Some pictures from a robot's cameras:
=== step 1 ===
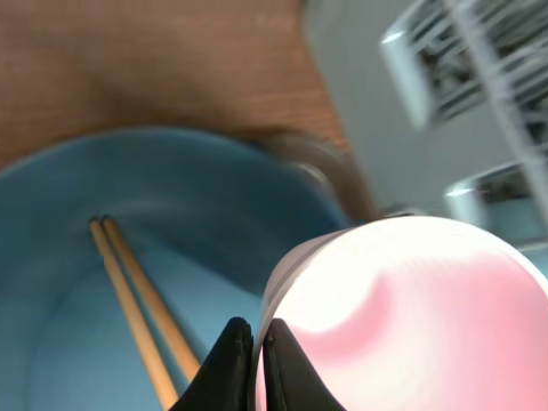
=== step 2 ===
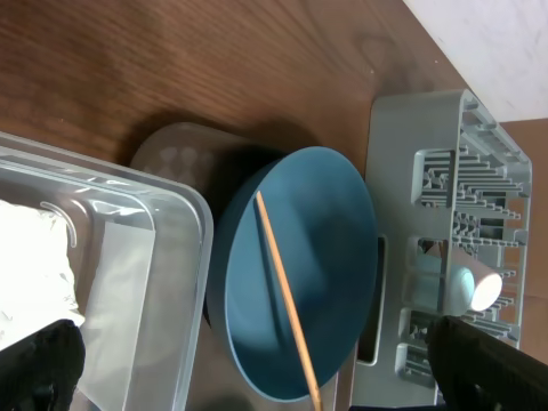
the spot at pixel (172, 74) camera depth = 253 mm
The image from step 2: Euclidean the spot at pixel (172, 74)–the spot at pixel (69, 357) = 211 mm
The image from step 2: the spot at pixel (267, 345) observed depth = 326 mm
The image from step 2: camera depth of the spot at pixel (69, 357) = 87 mm
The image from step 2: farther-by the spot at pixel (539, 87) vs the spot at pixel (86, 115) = 546 mm
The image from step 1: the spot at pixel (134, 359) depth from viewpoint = 171 mm
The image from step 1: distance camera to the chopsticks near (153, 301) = 162 mm
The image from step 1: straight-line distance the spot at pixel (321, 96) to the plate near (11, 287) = 218 mm
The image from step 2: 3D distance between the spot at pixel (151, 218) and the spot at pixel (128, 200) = 14 mm
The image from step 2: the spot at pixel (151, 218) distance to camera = 172 mm
